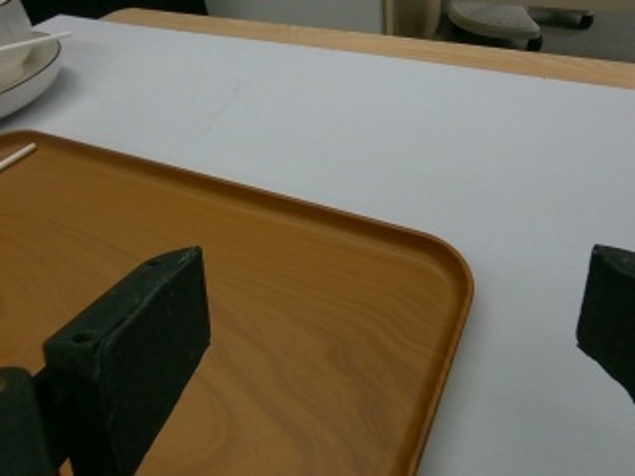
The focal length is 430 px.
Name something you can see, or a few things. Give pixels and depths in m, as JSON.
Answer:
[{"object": "tray", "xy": [260, 298], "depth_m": 0.221}]

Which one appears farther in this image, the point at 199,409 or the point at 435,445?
the point at 199,409

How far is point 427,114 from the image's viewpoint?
324 millimetres

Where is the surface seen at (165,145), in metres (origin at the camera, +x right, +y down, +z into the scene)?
(-0.114, -0.070, 0.338)

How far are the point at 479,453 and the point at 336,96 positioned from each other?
0.287 m

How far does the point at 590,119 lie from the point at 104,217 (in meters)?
0.339

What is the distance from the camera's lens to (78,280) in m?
0.247

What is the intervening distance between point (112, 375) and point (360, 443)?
0.127 meters

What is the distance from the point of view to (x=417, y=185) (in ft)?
0.883

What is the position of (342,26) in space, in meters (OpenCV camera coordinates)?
(0.086, -0.709, 1.439)

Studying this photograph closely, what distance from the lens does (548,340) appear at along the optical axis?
18.6 centimetres

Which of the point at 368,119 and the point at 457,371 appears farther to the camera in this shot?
the point at 368,119

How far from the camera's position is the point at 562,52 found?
1509mm

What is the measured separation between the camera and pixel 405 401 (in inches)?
6.89

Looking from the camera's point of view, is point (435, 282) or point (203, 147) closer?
point (435, 282)

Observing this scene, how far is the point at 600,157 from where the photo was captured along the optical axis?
266mm

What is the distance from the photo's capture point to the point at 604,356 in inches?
3.41

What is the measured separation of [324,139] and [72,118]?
22.7cm
